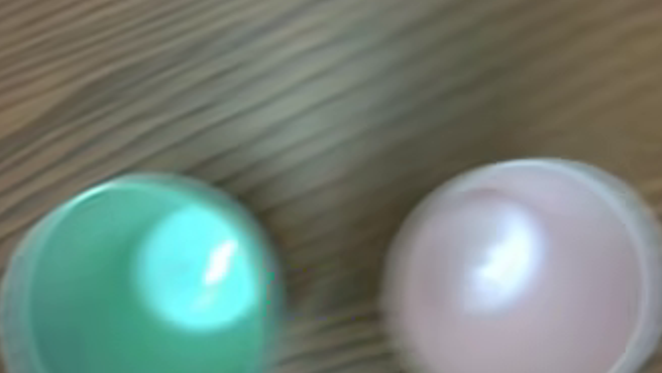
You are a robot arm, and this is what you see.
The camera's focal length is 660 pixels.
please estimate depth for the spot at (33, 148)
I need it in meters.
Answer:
0.270 meters
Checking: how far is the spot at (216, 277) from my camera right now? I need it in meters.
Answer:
0.266 meters
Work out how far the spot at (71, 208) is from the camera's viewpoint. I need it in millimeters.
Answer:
186 millimeters
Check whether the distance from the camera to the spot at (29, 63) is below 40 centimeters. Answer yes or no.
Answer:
Yes
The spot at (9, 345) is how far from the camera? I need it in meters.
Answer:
0.273 meters
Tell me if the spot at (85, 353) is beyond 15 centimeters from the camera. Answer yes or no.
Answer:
Yes
